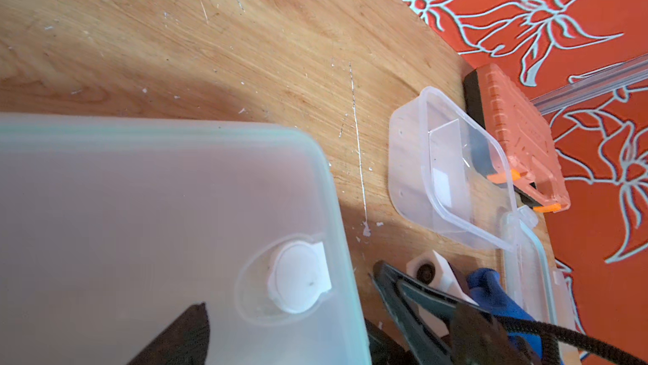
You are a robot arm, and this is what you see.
How far left or right should I steer the arm to line up with the lid at (x=86, y=225) (centimeters)? No need to be exact. Answer: My estimate is 12 cm left.
Is the blue cloth at (x=487, y=293) leftward or rightward of the gripper? Answer: I'd say right.
How far must you still advance to be level with the lid at (x=86, y=225) (centimeters)? No need to be exact. Answer: 5 cm from the fingertips.
Would the hand remain short of the blue cloth at (x=487, y=293) following a 30 cm forward move along its axis? Answer: no
